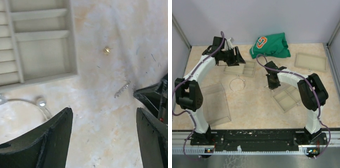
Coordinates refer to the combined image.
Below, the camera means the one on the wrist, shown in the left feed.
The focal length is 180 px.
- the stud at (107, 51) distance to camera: 330 mm
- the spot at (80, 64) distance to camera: 310 mm
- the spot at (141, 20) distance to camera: 360 mm
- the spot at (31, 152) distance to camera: 67 mm
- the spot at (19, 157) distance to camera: 57 mm
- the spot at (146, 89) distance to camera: 337 mm
